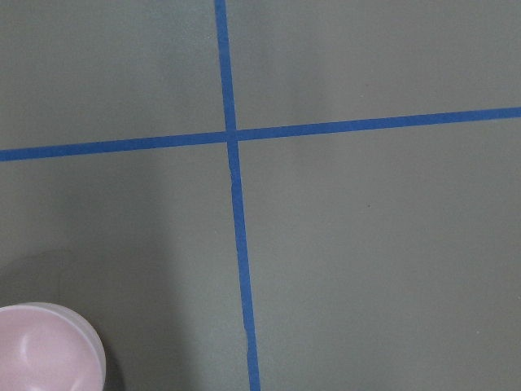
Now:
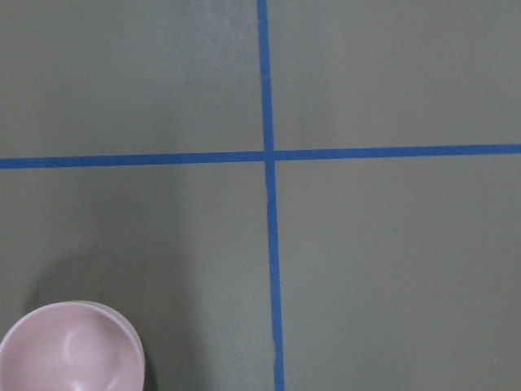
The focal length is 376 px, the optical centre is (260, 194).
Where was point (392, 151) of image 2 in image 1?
[362, 126]
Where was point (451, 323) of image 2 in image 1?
[428, 301]
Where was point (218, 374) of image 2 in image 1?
[189, 368]
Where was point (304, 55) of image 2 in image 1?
[263, 26]
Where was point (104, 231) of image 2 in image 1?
[57, 225]
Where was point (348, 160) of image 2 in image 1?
[315, 137]
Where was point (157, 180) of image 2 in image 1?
[112, 167]
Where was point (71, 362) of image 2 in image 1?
[29, 366]
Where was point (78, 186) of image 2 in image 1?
[26, 178]
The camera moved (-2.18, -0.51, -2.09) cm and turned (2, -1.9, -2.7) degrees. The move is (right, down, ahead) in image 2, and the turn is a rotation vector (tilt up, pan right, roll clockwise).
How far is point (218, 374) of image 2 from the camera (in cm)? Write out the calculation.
In image 1: (189, 368)
Lens distortion: small
Corrected for the turn = (189, 368) rotated by (-2, 1.9, 2.7) degrees = (192, 380)
Disparity in x = 192 - 218 = -26 px
Pixels from centre = 192 - 260 = -68 px
Depth = (focal length * move right - pixels from centre * move ahead) / disparity = (376 * (-2.18) - (-68) * (-2.09)) / (-26) = (-819.68 - 142.12) / (-26) = -961.8 / (-26) = 37.0 cm
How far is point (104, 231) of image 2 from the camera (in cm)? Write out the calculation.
In image 1: (57, 225)
Lens distortion: small
Corrected for the turn = (57, 225) rotated by (-2, 1.9, 2.7) degrees = (71, 228)
Disparity in x = 71 - 104 = -33 px
Pixels from centre = 71 - 260 = -189 px
Depth = (focal length * move right - pixels from centre * move ahead) / disparity = (376 * (-2.18) - (-189) * (-2.09)) / (-33) = (-819.68 - 395.01) / (-33) = -1214.69 / (-33) = 36.8 cm
